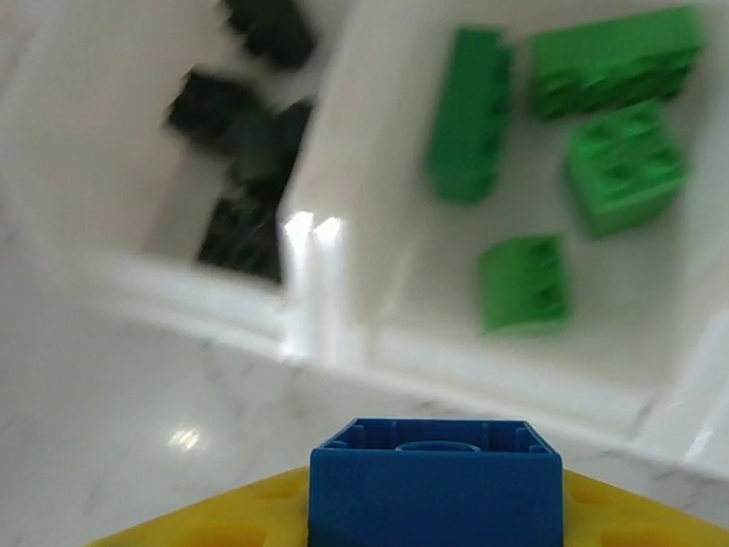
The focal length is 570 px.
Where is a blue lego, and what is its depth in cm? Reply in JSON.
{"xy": [414, 504], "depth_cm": 7.3}
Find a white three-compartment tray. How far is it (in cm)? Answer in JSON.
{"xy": [695, 358], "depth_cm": 15.4}
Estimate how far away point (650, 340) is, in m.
0.21
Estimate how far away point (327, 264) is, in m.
0.17
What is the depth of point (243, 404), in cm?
23.1
